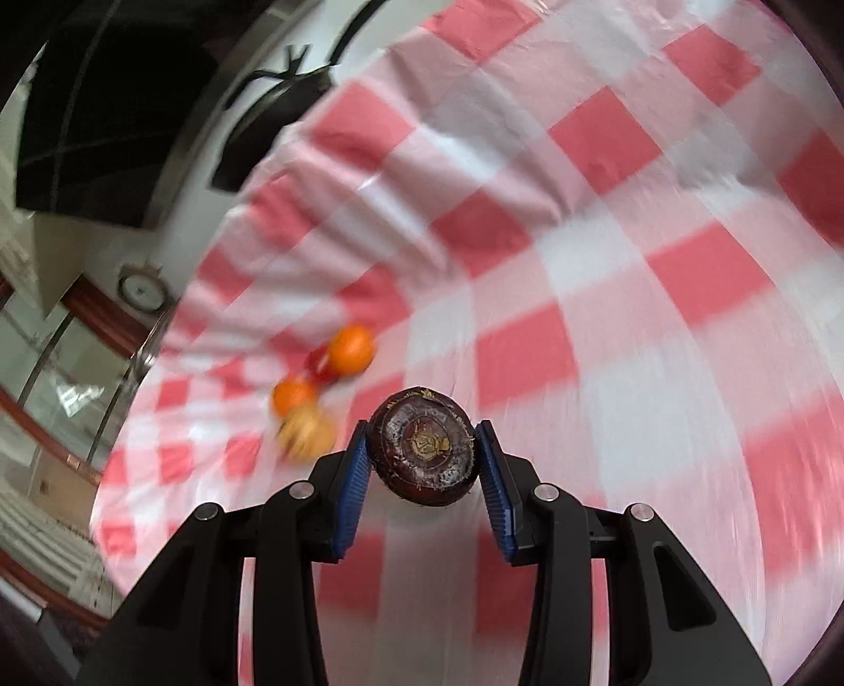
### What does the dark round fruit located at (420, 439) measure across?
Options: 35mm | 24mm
35mm

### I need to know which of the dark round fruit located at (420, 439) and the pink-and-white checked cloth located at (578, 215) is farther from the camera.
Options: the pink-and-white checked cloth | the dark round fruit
the pink-and-white checked cloth

